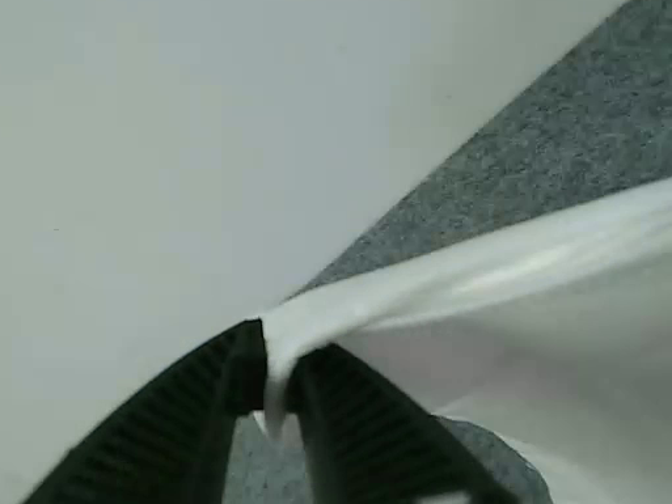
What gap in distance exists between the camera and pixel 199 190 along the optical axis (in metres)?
0.413

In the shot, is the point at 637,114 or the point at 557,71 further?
the point at 557,71

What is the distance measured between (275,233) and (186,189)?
8.0 centimetres

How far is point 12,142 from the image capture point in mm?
351

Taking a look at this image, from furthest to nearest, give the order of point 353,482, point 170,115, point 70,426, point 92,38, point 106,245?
point 70,426 → point 106,245 → point 170,115 → point 92,38 → point 353,482

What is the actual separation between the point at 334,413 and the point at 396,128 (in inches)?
13.84

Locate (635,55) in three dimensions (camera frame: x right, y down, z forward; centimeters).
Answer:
(19.6, -12.9, 39.6)

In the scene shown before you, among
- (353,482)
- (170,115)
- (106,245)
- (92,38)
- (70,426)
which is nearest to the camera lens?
(353,482)

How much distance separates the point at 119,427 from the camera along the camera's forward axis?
93 mm

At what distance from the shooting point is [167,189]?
40.4 centimetres

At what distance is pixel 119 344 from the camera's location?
476mm

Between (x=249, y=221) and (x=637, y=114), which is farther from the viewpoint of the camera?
(x=249, y=221)

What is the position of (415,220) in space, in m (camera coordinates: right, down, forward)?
(0.061, -0.024, 0.456)

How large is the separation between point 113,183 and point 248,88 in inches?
4.37

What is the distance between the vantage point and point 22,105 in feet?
1.114

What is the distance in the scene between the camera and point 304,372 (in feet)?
0.378

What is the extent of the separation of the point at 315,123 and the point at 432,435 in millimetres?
335

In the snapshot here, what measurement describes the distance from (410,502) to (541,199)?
1.107 feet

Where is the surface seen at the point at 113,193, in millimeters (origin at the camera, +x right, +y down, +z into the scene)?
(-151, -40, 393)

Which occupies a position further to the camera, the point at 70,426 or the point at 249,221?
the point at 70,426

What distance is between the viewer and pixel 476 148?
450mm

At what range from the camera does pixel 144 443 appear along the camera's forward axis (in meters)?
0.090

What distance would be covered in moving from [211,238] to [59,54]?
6.50 inches
